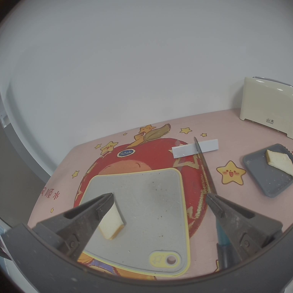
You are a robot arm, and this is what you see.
In this photo, of the white strip at (184, 150) and the knife at (206, 167), the more distant one is the white strip.
The estimated depth of the point at (118, 115) from the camera is 43.7 cm.
distance from the half slice at (111, 222) to the knife at (206, 167) is roughly 22.1 cm
In camera coordinates, the half slice at (111, 222) has a depth of 16.1 cm.
